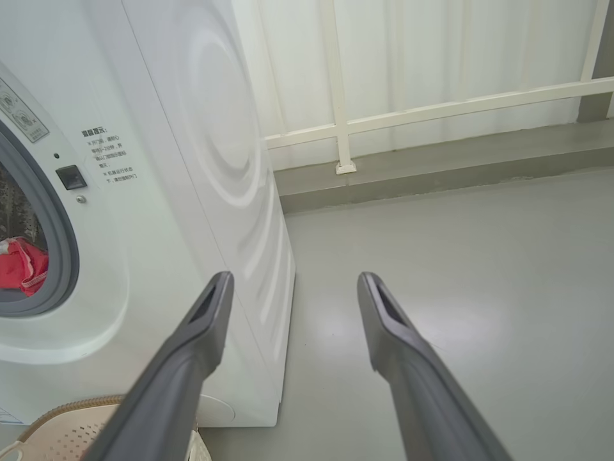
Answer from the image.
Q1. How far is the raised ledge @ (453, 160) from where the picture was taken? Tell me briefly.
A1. The distance between the lens and the raised ledge @ (453, 160) is 114.2 centimetres.

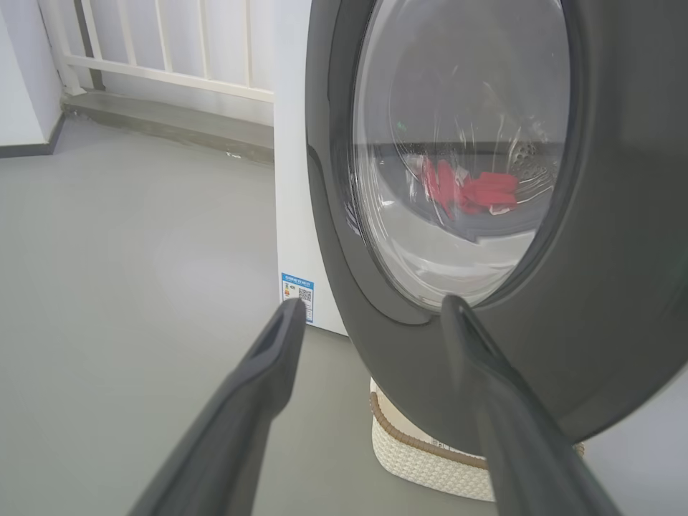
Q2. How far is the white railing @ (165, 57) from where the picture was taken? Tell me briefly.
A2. The distance between the lens and the white railing @ (165, 57) is 151.4 centimetres.

